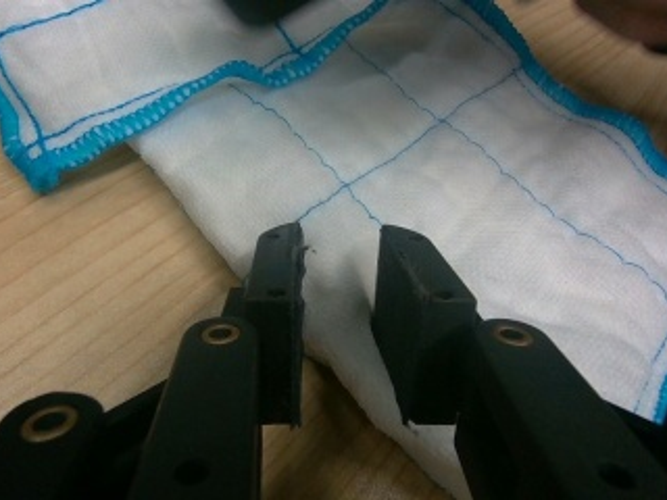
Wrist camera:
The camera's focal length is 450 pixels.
From the look of it, point (117,240) is 114 millimeters from the camera.
From the look of it, the cloth located at (482,178) is 140 millimeters from the camera.
From the look of it, point (63,61) is 126 millimeters from the camera.
From the look of it, point (78,153) is 115 millimeters from the camera.
From the look of it, point (9,332) is 97 millimeters from the camera.
From the look of it, point (336,148) is 129 millimeters from the camera.
Of point (111,192) and point (90,340), nearest the camera position is point (90,340).
